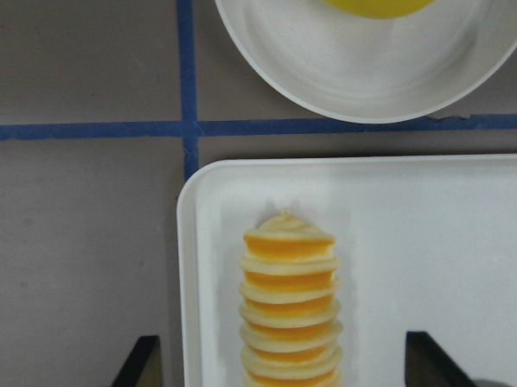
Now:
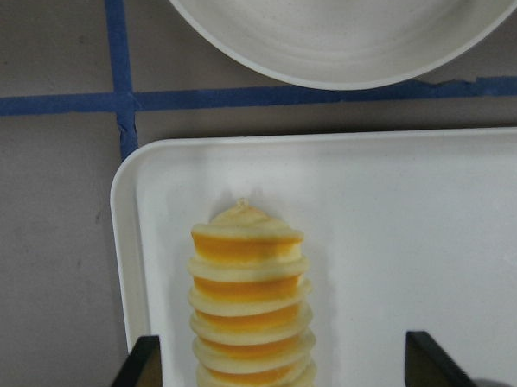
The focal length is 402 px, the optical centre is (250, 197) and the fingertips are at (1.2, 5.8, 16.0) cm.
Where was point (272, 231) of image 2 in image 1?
[313, 234]
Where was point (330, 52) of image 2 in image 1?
[358, 93]
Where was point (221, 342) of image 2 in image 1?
[269, 325]
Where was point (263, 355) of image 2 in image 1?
[303, 336]
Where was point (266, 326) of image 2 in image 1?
[307, 312]
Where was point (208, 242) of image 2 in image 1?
[261, 243]
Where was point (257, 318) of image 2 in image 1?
[300, 305]
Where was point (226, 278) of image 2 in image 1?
[276, 272]
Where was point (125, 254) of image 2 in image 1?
[186, 255]
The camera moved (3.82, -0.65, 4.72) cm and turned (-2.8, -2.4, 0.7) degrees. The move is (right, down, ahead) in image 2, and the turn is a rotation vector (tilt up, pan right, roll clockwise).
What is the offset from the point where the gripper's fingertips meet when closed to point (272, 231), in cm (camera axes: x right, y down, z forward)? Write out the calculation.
Same point in image 1: (313, 234)
Lens distortion: small
Without the rotation = (313, 234) rotated by (2.8, 2.4, -0.7) degrees = (330, 214)
Shift in x = 330 - 272 = 58 px
Pixels from centre = 330 - 250 = 80 px
Depth = (focal length × move right - pixels from centre × move ahead) / shift = (402 × 3.82 - 80 × 4.72) / 58 = (1535.64 - 377.6) / 58 = 1158.04 / 58 = 20.0 cm
Right of the camera = (x - centre x) × depth / focal length = (272 - 250) × 20.0 / 402 = 1.1 cm
Down from the camera = (y - centre y) × depth / focal length = (231 - 197) × 20.0 / 402 = 1.7 cm
Offset = (right, down, depth) - fingertips = (1.1, 1.7, 20.0) - (1.2, 5.8, 16.0) = (-0.1, -4.1, 4.0) cm
Would the fingertips close on that exact spot? no
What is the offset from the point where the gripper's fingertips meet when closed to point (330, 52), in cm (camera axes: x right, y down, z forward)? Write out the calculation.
Same point in image 1: (358, 93)
Lens distortion: small
Without the rotation = (358, 93) rotated by (2.8, 2.4, -0.7) degrees = (377, 69)
Shift in x = 377 - 330 = 47 px
Pixels from centre = 377 - 250 = 127 px
Depth = (focal length × move right - pixels from centre × move ahead) / shift = (402 × 3.82 - 127 × 4.72) / 47 = (1535.64 - 599.44) / 47 = 936.2 / 47 = 19.9 cm
Right of the camera = (x - centre x) × depth / focal length = (330 - 250) × 19.9 / 402 = 4.0 cm
Down from the camera = (y - centre y) × depth / focal length = (52 - 197) × 19.9 / 402 = -7.2 cm
Offset = (right, down, depth) - fingertips = (4.0, -7.2, 19.9) - (1.2, 5.8, 16.0) = (2.8, -13.0, 3.9) cm
Would the fingertips close on that exact spot? no
